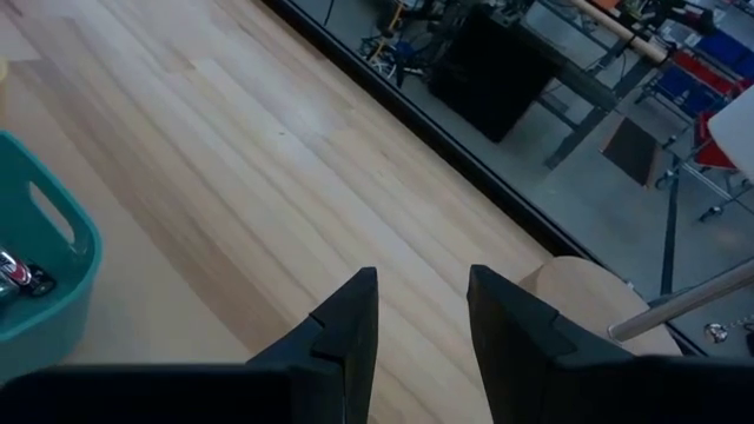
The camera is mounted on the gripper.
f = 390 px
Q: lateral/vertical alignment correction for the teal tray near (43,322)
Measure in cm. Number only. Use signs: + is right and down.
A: [-11.9, 2.0]
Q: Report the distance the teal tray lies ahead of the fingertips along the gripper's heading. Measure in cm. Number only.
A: 0.8
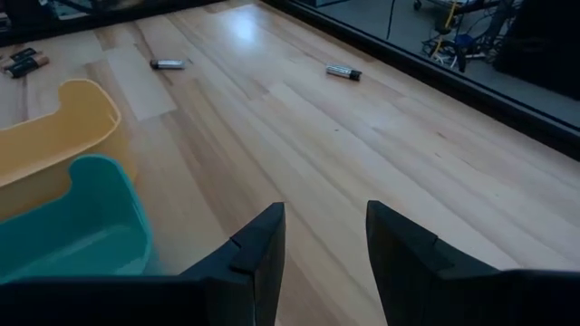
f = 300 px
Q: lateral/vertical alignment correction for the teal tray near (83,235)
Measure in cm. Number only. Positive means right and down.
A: [-14.8, 5.6]
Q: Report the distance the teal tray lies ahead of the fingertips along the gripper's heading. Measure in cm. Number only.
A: 6.9
